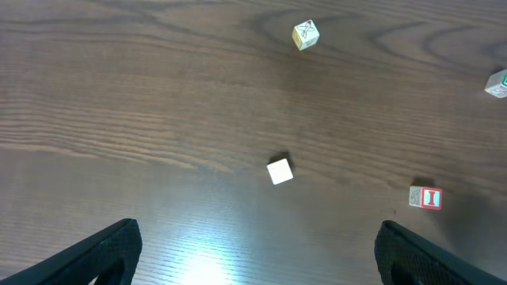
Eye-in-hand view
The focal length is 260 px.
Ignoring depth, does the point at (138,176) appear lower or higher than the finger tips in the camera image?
Higher.
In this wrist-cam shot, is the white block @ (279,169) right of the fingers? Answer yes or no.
Yes.
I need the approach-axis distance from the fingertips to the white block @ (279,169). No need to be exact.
25 centimeters.
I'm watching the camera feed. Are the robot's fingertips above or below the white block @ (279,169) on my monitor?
Below.
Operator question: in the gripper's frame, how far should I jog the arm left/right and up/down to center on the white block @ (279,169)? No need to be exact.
3 centimeters right, 13 centimeters down.
